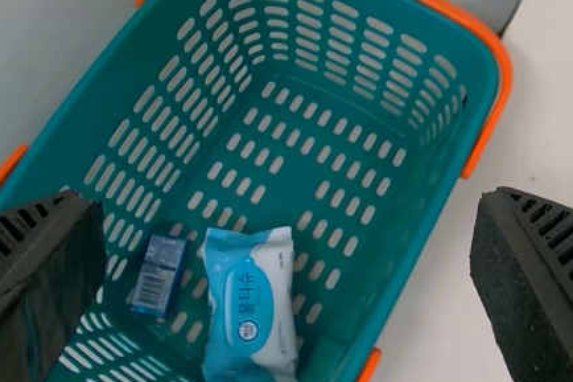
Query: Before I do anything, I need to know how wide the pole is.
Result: The camera can't see the pole from here.
